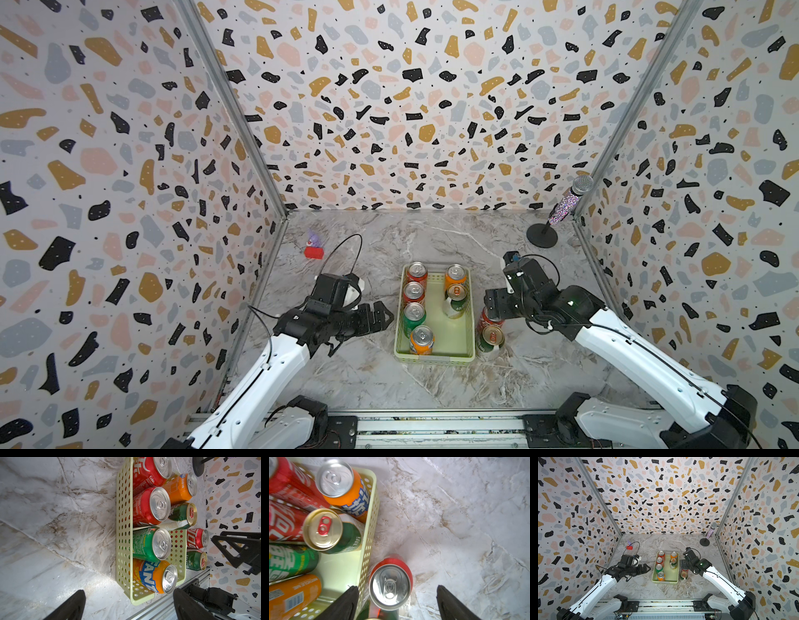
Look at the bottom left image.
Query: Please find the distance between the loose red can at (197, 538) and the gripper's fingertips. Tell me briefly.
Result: Around 28.9 centimeters to the loose red can at (197, 538).
